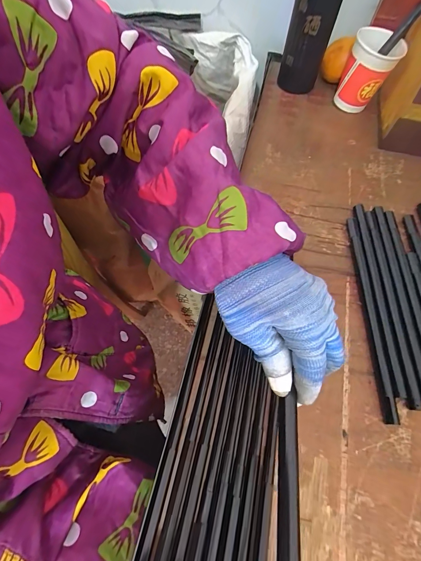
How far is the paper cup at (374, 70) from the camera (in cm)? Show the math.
Opposite edges: (391, 31), (334, 105)
True size ≈ 14.7 cm
Size in pixels = √((391 - 334)² + (105 - 31)²) = 93 px
Focal length ≈ 270 px
Depth = focal length · true size / size in pixels = 270 · 14.7 / 93 = 42.7 cm
